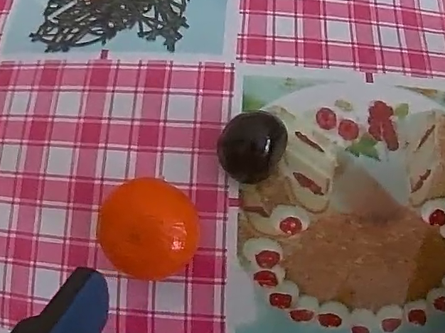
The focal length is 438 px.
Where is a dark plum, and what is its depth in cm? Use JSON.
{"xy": [252, 146], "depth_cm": 15.8}
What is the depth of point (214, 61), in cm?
19.1
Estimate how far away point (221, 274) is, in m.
0.17
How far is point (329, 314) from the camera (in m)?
0.16
